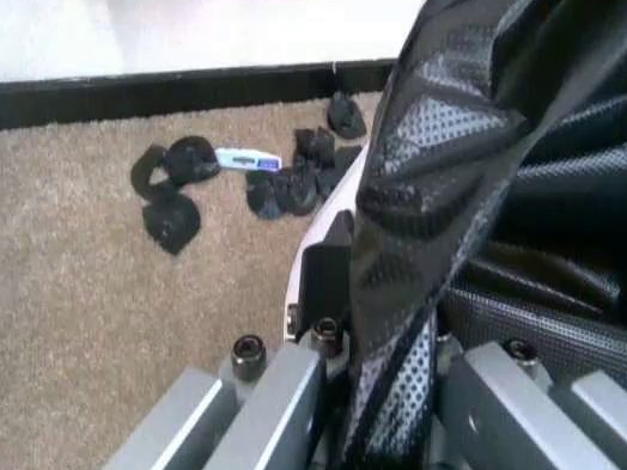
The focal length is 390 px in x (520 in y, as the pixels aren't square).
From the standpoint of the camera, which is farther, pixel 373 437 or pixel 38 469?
pixel 38 469

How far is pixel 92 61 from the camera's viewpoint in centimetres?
46.3

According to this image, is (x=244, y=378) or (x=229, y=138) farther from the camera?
(x=229, y=138)

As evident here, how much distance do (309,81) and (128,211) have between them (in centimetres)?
30.5

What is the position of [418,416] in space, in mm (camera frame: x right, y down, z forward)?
(23, 29, 83)

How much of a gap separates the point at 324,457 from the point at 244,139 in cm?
51.2

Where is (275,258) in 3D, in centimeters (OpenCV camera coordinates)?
(-4.8, 2.3, 50.5)

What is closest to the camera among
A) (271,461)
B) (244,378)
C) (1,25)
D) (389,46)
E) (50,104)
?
(271,461)

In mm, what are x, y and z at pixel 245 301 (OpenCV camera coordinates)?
(-81, 60, 470)

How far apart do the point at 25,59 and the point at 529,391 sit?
534 millimetres

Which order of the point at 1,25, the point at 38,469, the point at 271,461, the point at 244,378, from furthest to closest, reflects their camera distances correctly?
the point at 1,25 > the point at 38,469 > the point at 244,378 > the point at 271,461

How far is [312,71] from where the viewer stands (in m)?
0.607

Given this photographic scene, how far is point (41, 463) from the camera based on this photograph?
352 millimetres

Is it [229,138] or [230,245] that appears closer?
[230,245]

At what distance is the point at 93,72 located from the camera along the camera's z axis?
0.472 metres

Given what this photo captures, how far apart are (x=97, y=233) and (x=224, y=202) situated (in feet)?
0.494

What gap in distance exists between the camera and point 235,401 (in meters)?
0.084

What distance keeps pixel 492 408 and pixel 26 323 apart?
45.8 cm

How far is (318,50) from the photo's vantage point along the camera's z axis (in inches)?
22.93

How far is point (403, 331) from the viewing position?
8.3 cm

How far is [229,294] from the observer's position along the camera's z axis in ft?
1.535

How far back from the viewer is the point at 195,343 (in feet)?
1.421
